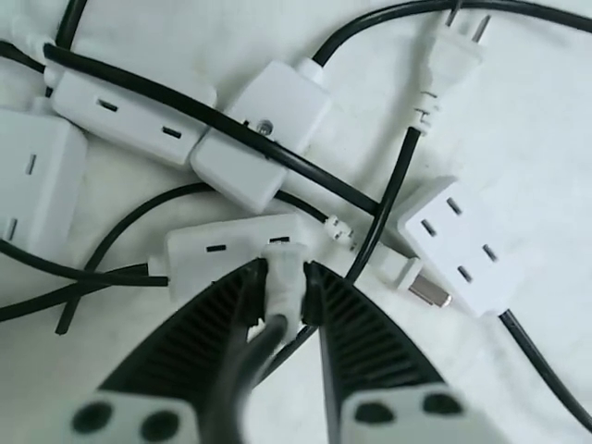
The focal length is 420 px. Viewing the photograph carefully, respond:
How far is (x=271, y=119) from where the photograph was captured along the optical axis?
142 millimetres

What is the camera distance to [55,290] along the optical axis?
155mm

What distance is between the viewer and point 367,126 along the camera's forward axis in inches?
6.52

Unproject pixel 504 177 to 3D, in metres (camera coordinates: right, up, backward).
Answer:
(0.087, 0.016, -0.172)

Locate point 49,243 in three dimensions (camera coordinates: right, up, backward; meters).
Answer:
(-0.079, -0.009, -0.139)

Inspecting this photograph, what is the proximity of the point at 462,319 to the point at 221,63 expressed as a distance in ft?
0.46

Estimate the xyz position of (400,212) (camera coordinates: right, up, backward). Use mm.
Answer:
(41, 1, -159)

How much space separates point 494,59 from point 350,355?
14.1cm

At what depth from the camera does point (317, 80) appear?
148 millimetres

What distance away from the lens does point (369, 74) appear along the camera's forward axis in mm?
165

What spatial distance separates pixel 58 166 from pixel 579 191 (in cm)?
19.9

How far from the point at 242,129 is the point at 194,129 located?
0.059ft

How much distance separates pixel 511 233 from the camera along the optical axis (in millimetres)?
173

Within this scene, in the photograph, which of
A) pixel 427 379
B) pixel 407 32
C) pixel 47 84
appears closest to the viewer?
pixel 427 379

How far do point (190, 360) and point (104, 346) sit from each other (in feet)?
0.29

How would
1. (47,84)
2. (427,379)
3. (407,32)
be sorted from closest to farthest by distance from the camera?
(427,379), (47,84), (407,32)

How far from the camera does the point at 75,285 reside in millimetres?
153

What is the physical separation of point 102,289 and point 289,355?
7.7 centimetres

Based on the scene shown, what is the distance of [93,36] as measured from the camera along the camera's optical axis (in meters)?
0.15

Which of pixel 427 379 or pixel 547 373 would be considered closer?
pixel 427 379

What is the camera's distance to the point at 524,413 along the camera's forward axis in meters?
0.18

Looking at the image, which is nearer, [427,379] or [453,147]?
[427,379]

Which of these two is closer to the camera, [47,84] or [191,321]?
[191,321]
